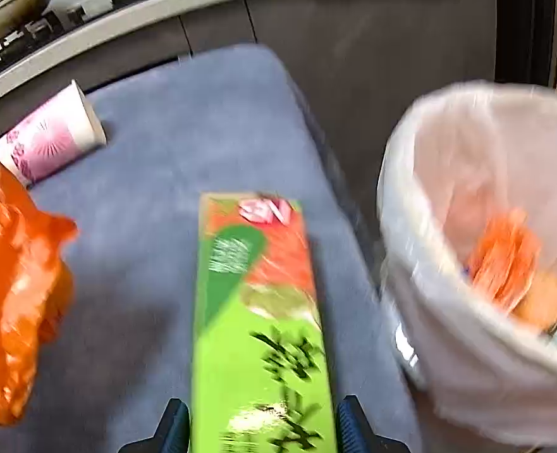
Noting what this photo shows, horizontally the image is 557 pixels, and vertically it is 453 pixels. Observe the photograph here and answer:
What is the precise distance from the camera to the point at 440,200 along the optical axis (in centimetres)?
29.5

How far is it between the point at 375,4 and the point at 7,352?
0.771 metres

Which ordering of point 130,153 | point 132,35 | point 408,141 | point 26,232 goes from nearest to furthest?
1. point 26,232
2. point 408,141
3. point 130,153
4. point 132,35

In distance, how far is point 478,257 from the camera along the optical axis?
0.315 metres

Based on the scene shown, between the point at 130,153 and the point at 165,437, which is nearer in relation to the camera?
the point at 165,437

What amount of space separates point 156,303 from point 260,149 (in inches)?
4.78

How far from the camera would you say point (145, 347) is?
15.2 cm

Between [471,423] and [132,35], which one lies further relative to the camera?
[132,35]

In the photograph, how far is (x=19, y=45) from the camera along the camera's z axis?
790 millimetres

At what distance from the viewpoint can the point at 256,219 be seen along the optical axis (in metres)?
0.149

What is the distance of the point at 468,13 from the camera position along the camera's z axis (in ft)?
2.151

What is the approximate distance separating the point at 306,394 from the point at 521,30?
0.886 metres

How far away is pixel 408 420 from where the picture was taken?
0.116 metres

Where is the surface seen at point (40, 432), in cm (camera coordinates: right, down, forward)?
(-10.3, 8.2, 12.8)

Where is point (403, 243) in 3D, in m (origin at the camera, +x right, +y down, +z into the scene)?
(0.057, 0.006, 0.176)

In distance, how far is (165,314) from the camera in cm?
16.3

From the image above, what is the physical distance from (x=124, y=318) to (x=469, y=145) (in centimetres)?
27.6

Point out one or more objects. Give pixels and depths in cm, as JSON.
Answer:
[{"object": "long green cardboard box", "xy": [265, 393], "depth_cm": 9.6}]
